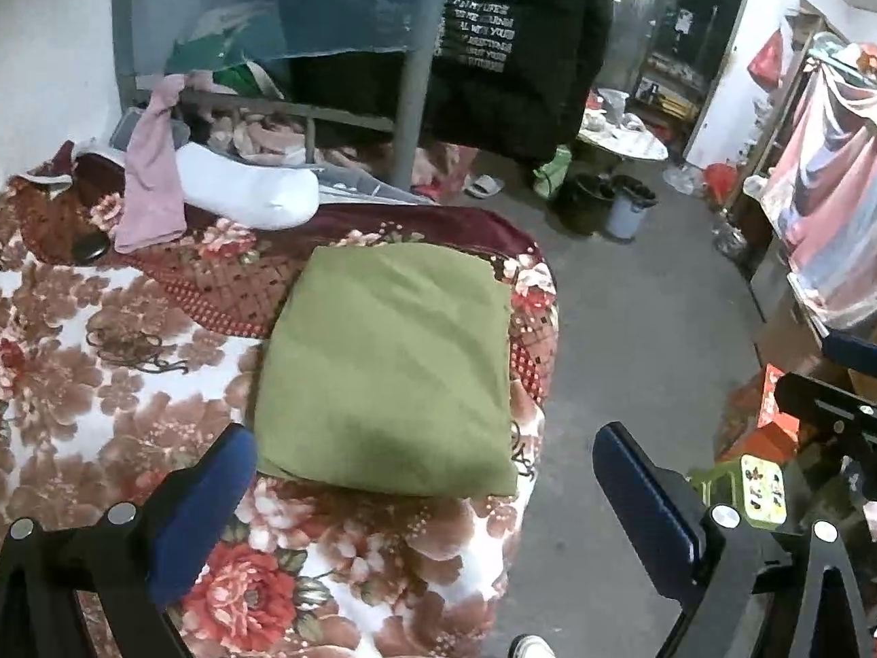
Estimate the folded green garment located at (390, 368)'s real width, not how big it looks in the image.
13 in.
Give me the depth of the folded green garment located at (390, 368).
21 in.
